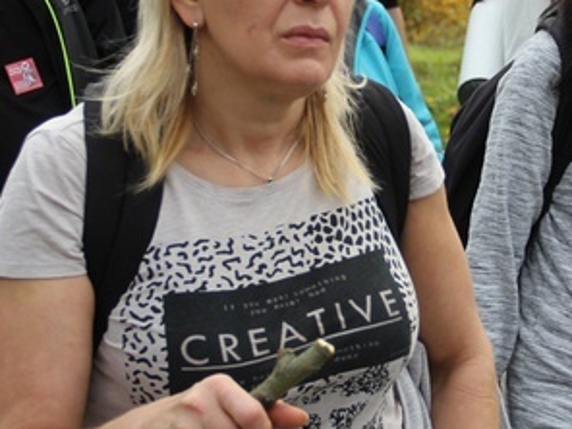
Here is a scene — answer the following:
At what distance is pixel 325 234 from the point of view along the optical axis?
2.24m

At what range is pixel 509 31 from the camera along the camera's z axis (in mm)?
4218

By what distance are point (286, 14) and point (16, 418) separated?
627 millimetres

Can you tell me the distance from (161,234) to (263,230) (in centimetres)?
14

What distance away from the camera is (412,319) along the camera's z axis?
7.51 ft

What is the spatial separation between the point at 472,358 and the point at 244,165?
49 centimetres

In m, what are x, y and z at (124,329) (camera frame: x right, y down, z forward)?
(-0.21, 0.15, 2.14)

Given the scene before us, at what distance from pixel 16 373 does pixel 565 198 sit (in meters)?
1.32

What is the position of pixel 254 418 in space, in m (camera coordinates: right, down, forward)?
(-0.03, 0.22, 1.77)

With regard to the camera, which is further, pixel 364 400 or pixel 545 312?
pixel 545 312

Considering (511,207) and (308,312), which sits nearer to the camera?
(308,312)

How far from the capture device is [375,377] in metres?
2.27

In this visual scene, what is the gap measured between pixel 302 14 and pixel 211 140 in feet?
0.74

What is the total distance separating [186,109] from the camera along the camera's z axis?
227 cm

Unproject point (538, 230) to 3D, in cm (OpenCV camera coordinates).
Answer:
(48, 3, 311)

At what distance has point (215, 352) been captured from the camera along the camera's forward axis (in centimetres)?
212

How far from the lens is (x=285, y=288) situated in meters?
2.18

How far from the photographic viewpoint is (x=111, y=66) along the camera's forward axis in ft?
14.3

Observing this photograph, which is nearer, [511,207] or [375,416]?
[375,416]

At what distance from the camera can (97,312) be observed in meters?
2.15

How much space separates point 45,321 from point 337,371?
39 centimetres
